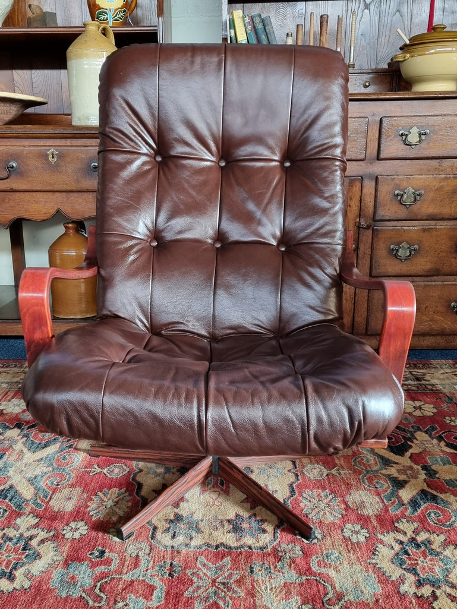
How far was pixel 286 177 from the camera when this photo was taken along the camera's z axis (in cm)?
159

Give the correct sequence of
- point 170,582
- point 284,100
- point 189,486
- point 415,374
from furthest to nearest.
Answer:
1. point 415,374
2. point 284,100
3. point 189,486
4. point 170,582

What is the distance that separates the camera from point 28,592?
1.03 m

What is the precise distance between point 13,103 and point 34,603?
5.55ft

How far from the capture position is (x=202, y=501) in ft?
4.33

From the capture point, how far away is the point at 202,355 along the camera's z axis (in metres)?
1.35

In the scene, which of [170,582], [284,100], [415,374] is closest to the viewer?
[170,582]

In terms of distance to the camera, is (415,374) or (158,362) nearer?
(158,362)

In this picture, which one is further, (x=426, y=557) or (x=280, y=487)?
(x=280, y=487)

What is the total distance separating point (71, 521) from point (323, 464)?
626mm

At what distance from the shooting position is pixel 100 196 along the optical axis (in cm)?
154

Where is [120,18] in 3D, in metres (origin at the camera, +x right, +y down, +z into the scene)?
(-0.39, -1.04, 2.23)

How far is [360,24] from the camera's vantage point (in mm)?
2430

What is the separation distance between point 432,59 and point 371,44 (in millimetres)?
407

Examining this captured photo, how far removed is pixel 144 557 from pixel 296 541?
0.30 meters

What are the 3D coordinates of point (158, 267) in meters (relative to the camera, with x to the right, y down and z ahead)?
(-0.18, -0.09, 1.53)

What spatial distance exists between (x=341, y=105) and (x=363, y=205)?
1.96 feet

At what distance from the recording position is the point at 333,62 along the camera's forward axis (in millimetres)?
1572

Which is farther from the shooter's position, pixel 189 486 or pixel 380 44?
pixel 380 44

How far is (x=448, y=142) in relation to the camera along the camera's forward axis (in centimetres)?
207

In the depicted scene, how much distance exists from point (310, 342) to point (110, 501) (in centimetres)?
56

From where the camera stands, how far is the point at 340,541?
1192 millimetres

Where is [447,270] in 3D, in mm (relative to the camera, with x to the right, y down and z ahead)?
(763, -117, 2166)
